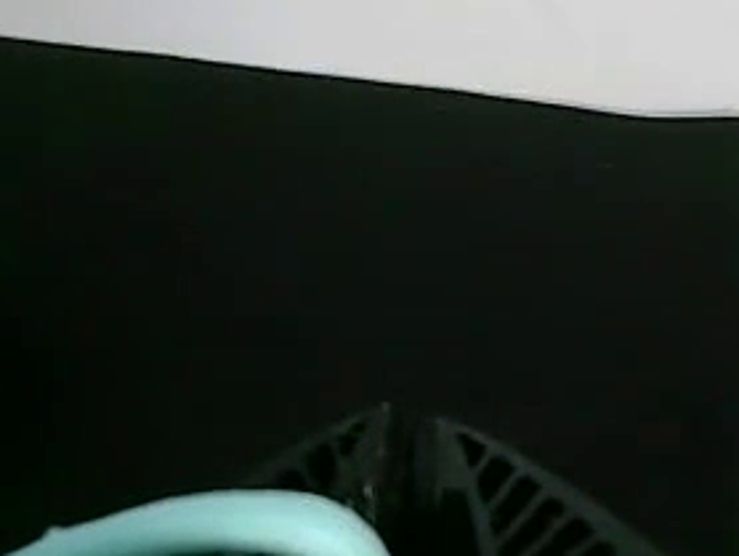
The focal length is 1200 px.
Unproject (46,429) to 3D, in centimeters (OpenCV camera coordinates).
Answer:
(-10.0, 4.7, 38.7)

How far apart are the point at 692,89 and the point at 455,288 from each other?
11.6 cm

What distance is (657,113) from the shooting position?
1.450 feet

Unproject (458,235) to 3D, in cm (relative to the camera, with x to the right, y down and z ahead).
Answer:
(3.1, -1.5, 41.5)

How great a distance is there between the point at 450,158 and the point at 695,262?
0.094 metres

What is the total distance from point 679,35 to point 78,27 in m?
0.215

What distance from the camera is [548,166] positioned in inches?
16.89

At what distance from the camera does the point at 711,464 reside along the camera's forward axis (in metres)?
0.371

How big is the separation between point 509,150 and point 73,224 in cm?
15.5

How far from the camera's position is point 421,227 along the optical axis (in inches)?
16.44

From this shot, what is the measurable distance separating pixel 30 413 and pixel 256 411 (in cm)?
7.1

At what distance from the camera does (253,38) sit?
438 mm

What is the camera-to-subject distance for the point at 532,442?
1.234 feet

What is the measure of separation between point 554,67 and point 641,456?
0.472ft

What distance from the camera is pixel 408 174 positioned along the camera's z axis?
0.429 m

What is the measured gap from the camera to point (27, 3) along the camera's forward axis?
0.437 meters

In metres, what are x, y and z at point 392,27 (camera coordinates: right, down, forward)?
(0.008, -0.088, 0.423)

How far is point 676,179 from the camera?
0.424 m
